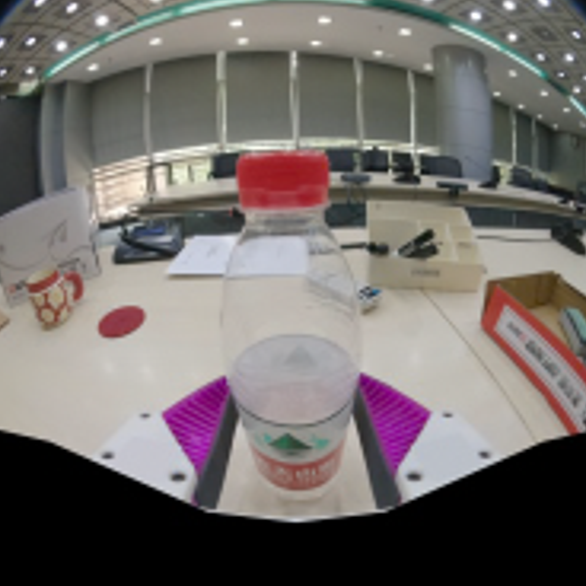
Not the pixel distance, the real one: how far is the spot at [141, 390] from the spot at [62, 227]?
0.466 metres
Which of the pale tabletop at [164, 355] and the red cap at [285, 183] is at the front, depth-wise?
the red cap
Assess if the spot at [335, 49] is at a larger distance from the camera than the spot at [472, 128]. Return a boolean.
true
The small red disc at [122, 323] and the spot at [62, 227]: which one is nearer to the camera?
the small red disc at [122, 323]
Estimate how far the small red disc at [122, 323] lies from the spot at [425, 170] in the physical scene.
6.376 metres
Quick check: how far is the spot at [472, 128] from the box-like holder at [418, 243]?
4.342 metres
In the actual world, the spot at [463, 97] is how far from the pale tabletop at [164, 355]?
4.842 metres
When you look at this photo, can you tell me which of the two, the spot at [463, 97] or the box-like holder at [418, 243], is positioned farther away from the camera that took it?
the spot at [463, 97]
